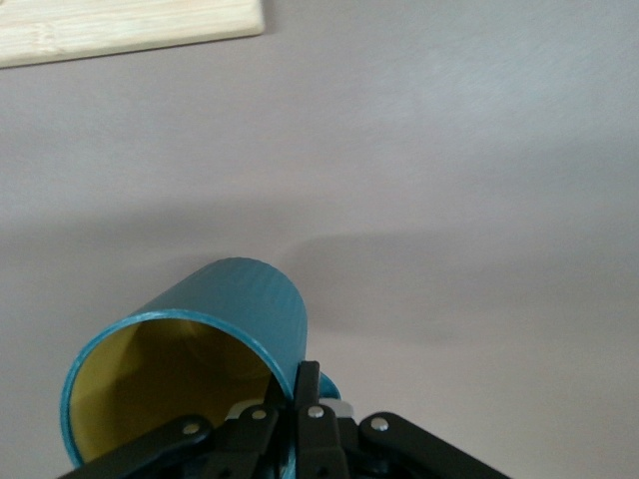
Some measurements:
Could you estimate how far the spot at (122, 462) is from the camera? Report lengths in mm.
95 millimetres.
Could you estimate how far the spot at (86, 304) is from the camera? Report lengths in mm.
301 millimetres.
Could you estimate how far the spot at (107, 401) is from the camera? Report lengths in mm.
155 millimetres.
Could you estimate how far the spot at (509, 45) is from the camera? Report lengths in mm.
257 millimetres.
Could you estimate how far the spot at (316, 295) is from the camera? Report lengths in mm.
299 millimetres.
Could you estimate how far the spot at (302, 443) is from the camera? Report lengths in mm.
98 millimetres.
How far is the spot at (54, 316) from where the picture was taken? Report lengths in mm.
303 millimetres.
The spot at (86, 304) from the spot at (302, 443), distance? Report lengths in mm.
272 millimetres.
